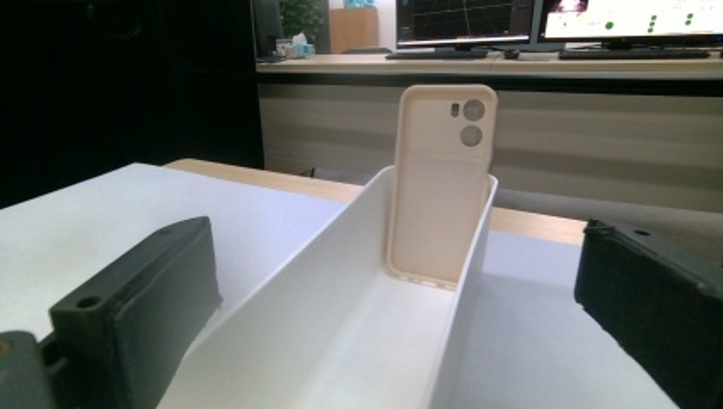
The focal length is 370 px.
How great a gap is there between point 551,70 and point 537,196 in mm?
582

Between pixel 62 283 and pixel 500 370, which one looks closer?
pixel 500 370

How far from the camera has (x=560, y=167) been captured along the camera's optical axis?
1388 millimetres

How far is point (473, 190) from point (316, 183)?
345mm

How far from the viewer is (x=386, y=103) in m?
1.547

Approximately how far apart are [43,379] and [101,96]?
1676 mm

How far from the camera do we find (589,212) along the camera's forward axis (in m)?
1.484

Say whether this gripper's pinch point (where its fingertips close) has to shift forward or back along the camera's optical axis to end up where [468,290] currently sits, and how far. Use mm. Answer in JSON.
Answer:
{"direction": "forward", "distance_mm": 100}

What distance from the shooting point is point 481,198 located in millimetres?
307

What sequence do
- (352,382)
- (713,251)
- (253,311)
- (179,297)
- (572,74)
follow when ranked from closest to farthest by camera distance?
(179,297)
(253,311)
(352,382)
(572,74)
(713,251)

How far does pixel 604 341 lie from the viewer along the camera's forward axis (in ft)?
0.877

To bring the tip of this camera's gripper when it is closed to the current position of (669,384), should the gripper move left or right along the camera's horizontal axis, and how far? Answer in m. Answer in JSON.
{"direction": "right", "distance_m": 0.048}

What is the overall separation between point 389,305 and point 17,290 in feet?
1.168

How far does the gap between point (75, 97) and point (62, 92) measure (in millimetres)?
43

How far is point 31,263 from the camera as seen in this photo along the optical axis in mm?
396

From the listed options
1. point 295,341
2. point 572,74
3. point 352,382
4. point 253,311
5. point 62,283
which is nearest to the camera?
point 253,311

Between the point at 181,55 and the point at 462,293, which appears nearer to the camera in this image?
the point at 462,293

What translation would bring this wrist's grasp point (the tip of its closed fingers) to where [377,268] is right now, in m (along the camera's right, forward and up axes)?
(0.006, 0.225, -0.053)

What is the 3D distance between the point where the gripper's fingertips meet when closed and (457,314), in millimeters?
86

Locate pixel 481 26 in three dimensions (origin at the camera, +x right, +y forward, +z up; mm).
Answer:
(520, 1586, 762)

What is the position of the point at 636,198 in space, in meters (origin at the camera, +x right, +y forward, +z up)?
(0.988, 1.316, 0.017)

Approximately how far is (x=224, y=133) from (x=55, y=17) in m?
0.637

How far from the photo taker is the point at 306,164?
187.2 cm

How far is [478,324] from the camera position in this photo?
0.951 ft

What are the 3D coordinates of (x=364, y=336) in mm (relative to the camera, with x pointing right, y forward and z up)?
(2, 282, -101)

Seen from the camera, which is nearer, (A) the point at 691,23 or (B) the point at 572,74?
(B) the point at 572,74

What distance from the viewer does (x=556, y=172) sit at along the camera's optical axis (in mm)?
1402
